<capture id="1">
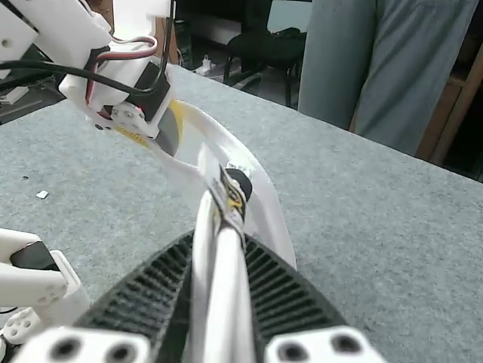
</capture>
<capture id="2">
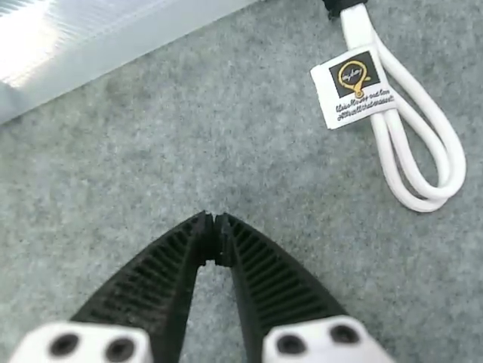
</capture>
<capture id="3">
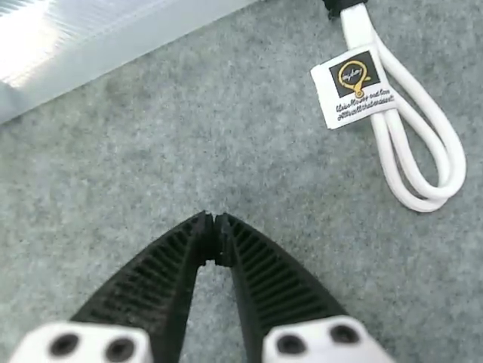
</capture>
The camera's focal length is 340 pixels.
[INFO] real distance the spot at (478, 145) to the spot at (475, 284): 0.06m
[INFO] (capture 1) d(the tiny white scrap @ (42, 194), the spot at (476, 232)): 0.55m
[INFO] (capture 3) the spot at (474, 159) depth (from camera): 0.15m
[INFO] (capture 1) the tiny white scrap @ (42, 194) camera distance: 0.47m
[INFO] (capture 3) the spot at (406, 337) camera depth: 0.14m
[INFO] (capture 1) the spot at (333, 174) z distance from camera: 0.48m
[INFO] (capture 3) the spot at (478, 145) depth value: 0.15m
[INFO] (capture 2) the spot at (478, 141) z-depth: 0.14m
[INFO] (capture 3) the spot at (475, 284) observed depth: 0.14m
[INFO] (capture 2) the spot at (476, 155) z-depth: 0.14m
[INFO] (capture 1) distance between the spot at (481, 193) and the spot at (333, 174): 0.19m
